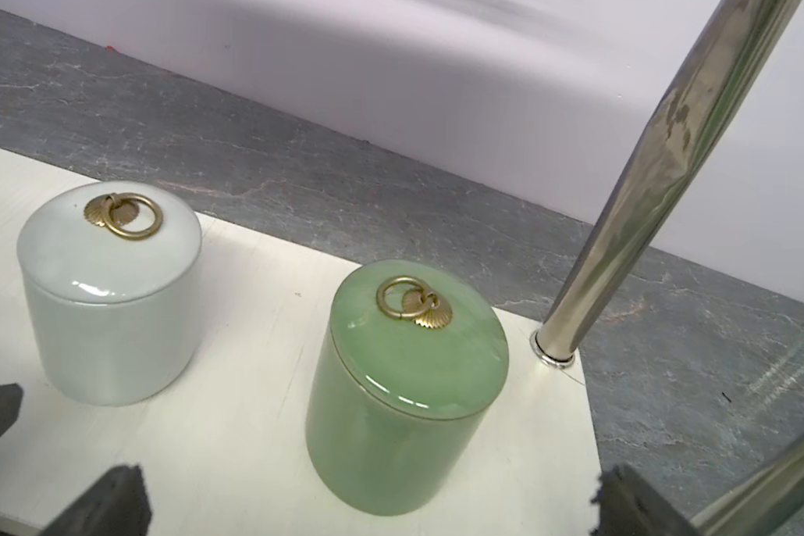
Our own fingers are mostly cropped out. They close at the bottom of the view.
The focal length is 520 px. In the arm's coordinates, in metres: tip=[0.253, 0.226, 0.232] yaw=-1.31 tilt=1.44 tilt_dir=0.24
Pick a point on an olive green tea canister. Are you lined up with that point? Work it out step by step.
Olive green tea canister: at (410, 376)
Going straight down, the gripper lands: below the picture
Gap right in the picture ~ 0.031 m
Gap up in the picture ~ 0.086 m
Picture right, in the arm's axes = (cos(yaw), sin(yaw)) = (cos(-1.31), sin(-1.31)) = (0.258, -0.966)
Picture up, in the arm's axes = (-sin(yaw), cos(yaw)) = (0.966, 0.258)
Move = gap right * picture right + gap up * picture up = 0.031 * (0.258, -0.966) + 0.086 * (0.966, 0.258) = (0.091, -0.008) m
Goal = tip + move = (0.253, 0.226) + (0.091, -0.008) = (0.344, 0.218) m
Distance to move = sqrt(0.091**2 + (-0.008)**2) = 0.091 m
Lined up (within 0.02 m)? 0.091 >= 0.02, so no
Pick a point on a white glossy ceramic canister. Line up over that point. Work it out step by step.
White glossy ceramic canister: at (108, 245)
Going straight down, the gripper lands: below the picture
Gap right in the picture ~ -0.100 m
Gap up in the picture ~ 0.124 m
Picture right, in the arm's axes = (cos(yaw), sin(yaw)) = (cos(-1.31), sin(-1.31)) = (0.258, -0.966)
Picture up, in the arm's axes = (-sin(yaw), cos(yaw)) = (0.966, 0.258)
Move = gap right * picture right + gap up * picture up = -0.100 * (0.258, -0.966) + 0.124 * (0.966, 0.258) = (0.094, 0.129) m
Goal = tip + move = (0.253, 0.226) + (0.094, 0.129) = (0.347, 0.355) m
Distance to move = sqrt(0.094**2 + 0.129**2) = 0.160 m
Lined up to begin with (within 0.02 m)? 0.160 >= 0.02, so no
